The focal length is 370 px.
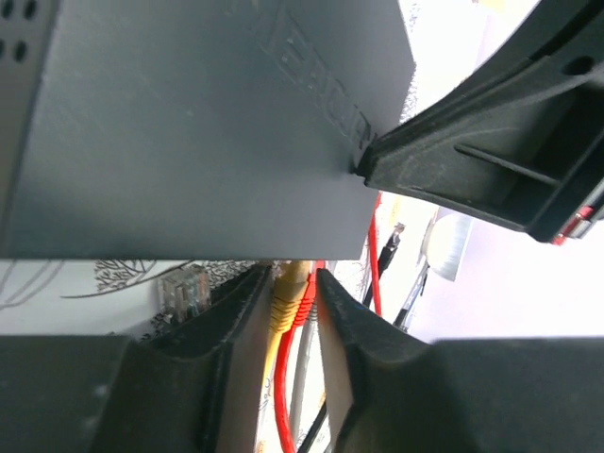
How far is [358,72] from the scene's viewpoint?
4.59 inches

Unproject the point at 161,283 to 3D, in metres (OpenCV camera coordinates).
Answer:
(-0.037, 0.015, 0.103)

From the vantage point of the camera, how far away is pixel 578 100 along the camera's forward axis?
0.140m

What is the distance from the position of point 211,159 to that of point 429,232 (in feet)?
2.069

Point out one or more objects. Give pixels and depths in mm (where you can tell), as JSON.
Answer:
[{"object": "loose clear plug", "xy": [183, 288]}, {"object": "yellow plug", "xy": [288, 293], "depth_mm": 148}, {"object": "red plug", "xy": [310, 288]}]

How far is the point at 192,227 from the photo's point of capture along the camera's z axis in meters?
0.063

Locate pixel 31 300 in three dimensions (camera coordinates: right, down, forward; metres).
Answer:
(-0.052, 0.014, 0.072)

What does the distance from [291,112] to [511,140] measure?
0.107 m

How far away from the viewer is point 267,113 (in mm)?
74

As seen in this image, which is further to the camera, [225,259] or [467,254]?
[467,254]

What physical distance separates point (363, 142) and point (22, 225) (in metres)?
0.123

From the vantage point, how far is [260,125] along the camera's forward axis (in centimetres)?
7.3

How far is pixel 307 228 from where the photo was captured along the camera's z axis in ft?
0.368

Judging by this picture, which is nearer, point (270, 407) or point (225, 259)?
point (225, 259)

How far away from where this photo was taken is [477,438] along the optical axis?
0.093ft

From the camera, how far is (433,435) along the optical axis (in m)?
0.032

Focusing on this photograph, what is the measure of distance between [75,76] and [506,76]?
0.151m

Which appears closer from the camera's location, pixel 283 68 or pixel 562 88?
pixel 283 68
